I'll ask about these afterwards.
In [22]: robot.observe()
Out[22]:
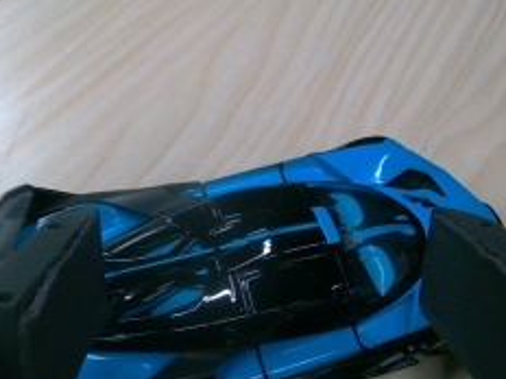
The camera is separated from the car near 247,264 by 11.6cm.
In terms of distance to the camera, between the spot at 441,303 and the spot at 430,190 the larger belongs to the spot at 430,190.
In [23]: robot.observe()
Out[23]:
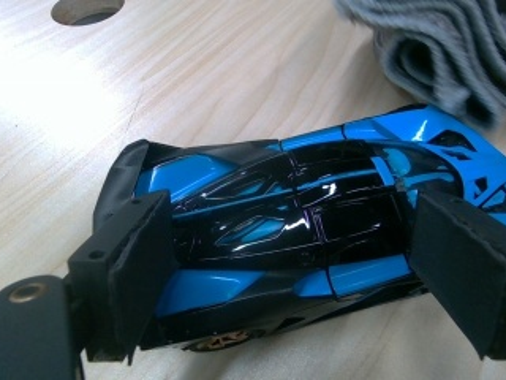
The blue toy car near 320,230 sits 8.8cm from the camera.
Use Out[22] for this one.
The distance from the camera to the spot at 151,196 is 13.2cm.
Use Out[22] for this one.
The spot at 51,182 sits 16.8cm from the camera.
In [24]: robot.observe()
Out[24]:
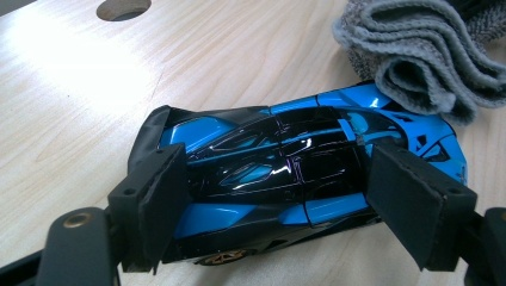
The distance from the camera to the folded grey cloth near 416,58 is 11.9cm.
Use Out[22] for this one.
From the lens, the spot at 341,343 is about 11.6cm away.
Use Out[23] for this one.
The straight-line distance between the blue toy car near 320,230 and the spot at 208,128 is 9.8cm.
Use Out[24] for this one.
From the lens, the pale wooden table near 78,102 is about 17.1cm away.
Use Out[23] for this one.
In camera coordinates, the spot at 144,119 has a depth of 17.5cm.
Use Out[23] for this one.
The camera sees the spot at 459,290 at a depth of 7.3cm.
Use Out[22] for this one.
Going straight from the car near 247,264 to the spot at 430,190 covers 7.0cm.
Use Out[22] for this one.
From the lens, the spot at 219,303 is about 11.2cm away.
